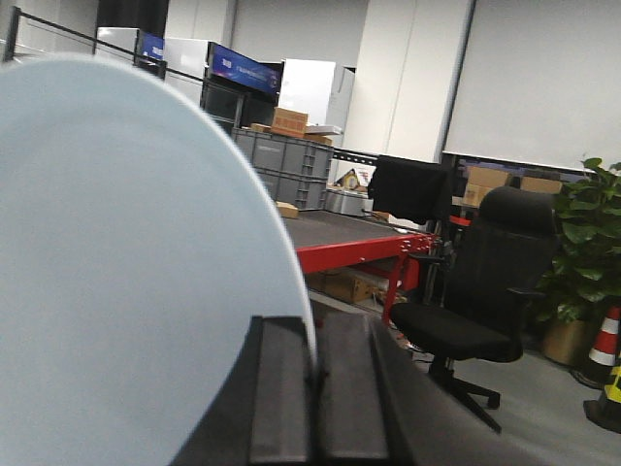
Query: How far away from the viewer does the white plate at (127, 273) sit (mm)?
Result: Approximately 144 mm.
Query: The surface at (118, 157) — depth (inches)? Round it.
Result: I'd estimate 6 in.
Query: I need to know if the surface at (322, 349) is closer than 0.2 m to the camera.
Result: Yes.
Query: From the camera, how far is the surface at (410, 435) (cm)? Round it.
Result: It's 7 cm away.
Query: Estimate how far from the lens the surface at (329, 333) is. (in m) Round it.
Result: It's about 0.10 m away.
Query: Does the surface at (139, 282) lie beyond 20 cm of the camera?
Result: No.
